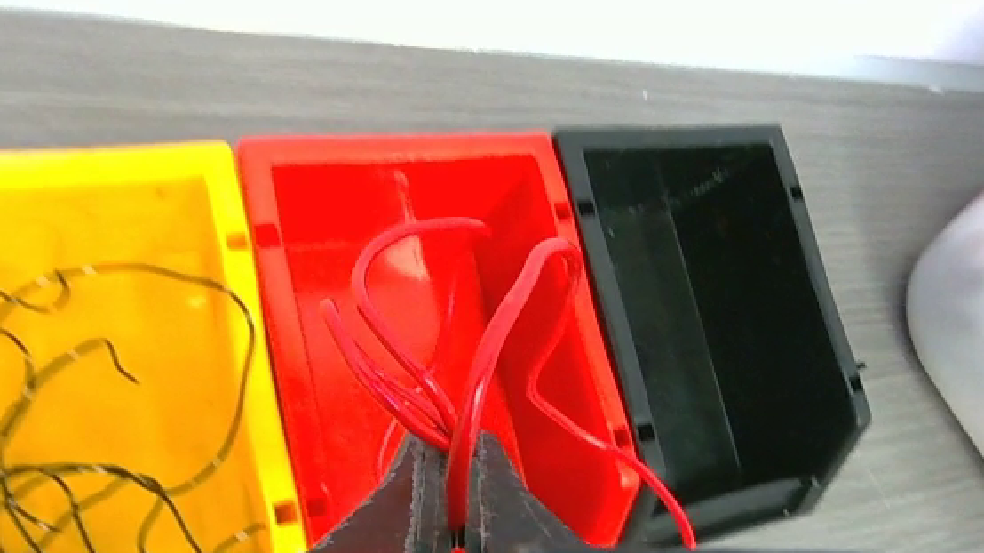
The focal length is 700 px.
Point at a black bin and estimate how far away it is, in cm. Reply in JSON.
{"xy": [739, 372], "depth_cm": 35.1}
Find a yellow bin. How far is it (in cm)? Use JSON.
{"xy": [75, 429], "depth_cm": 26.1}
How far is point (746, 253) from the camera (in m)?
0.34
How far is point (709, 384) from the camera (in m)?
0.36
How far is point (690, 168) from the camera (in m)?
0.32
